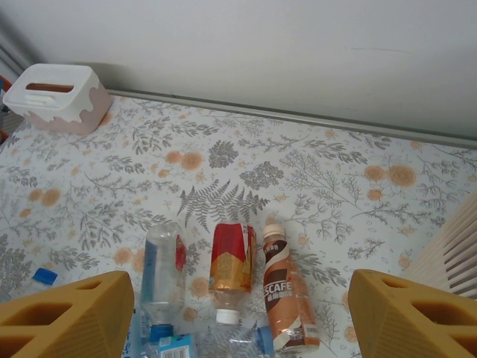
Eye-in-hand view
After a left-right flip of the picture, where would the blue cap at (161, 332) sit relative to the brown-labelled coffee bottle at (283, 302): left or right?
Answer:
right
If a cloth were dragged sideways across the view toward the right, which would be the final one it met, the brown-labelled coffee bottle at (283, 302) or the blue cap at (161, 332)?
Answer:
the brown-labelled coffee bottle
